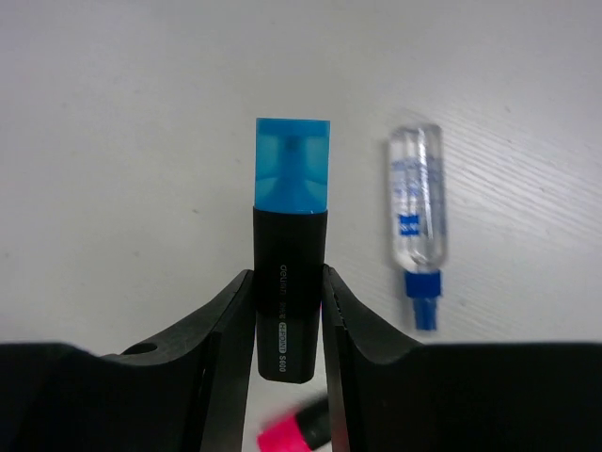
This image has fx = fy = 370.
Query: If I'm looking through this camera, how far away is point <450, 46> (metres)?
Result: Around 0.250 m
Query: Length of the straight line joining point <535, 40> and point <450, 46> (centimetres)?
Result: Around 5.4 cm
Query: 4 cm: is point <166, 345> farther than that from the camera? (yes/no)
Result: Yes
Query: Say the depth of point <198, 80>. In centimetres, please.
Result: Around 27.3 cm
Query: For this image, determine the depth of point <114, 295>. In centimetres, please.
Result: Around 28.1 cm
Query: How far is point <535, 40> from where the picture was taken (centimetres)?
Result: Around 24.2 cm
